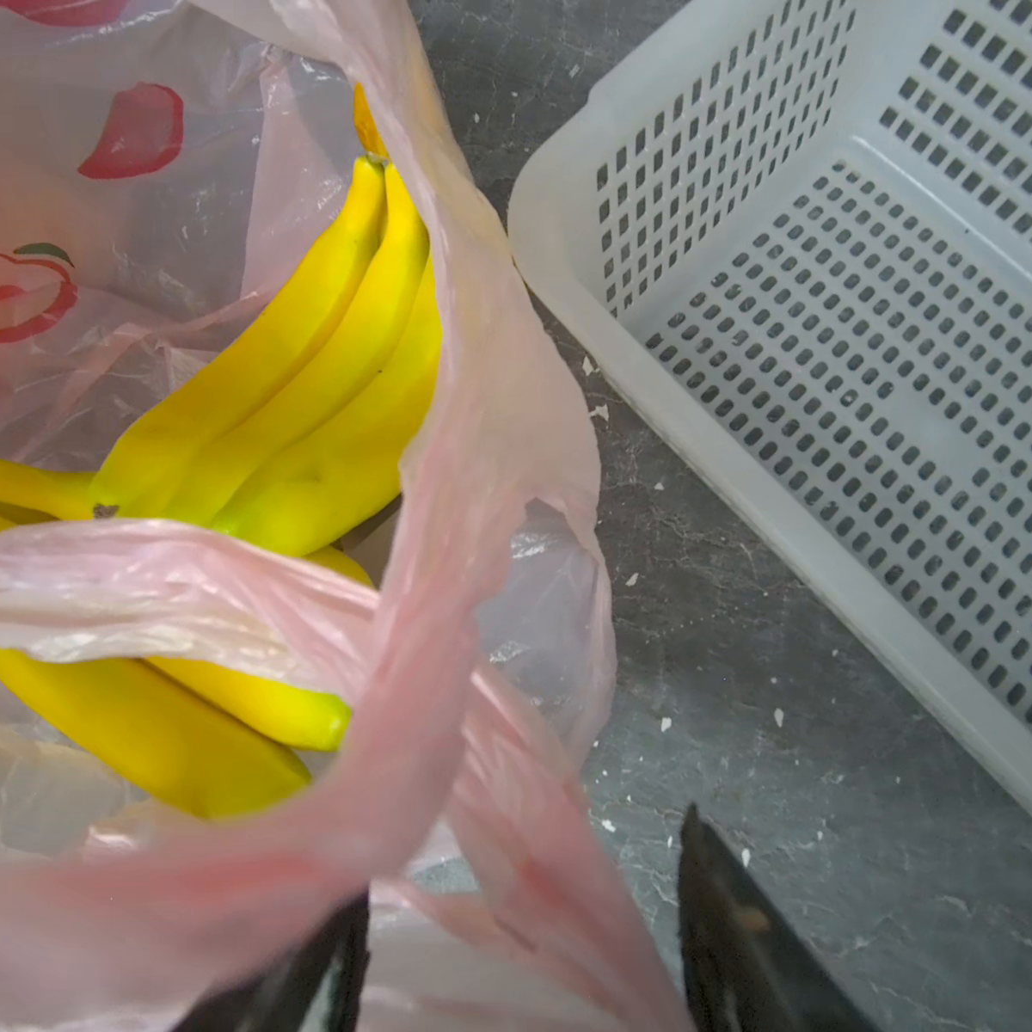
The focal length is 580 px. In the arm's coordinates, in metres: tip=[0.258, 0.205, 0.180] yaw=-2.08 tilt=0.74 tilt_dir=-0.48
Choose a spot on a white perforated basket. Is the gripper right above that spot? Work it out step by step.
White perforated basket: at (988, 402)
Going straight down, the gripper lands at: (543, 747)
Error right in the image ≈ 0.220 m
Error up in the image ≈ 0.155 m
Image right, in the arm's axes = (cos(yaw), sin(yaw)) = (cos(-2.08), sin(-2.08)) = (-0.487, -0.873)
Image up, in the arm's axes = (-sin(yaw), cos(yaw)) = (0.873, -0.487)
Move = error right × image right + error up × image up = 0.220 × (-0.487, -0.873) + 0.155 × (0.873, -0.487) = (0.028, -0.268) m
New position = tip + move = (0.258, 0.205) + (0.028, -0.268) = (0.286, -0.063) m
Length of the move = √(0.028² + (-0.268)²) = 0.269 m
Lined up (within 0.02 m)? 0.269 ≥ 0.02, so no
